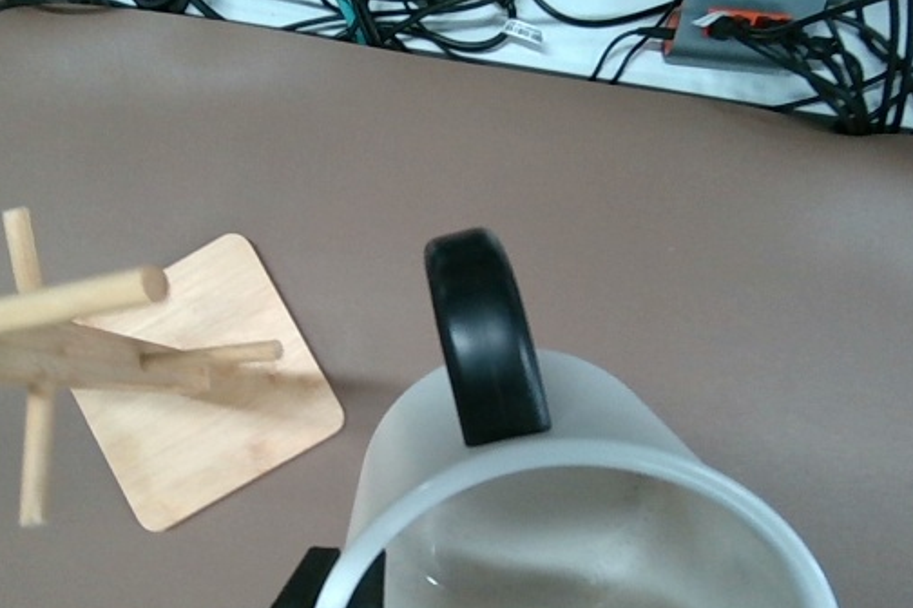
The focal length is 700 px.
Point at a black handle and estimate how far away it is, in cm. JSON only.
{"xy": [484, 335], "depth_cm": 11.7}
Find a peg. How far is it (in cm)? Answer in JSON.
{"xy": [49, 308], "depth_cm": 17.3}
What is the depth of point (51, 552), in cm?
49.1
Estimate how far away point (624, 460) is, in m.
0.114
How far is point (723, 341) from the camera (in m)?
0.488
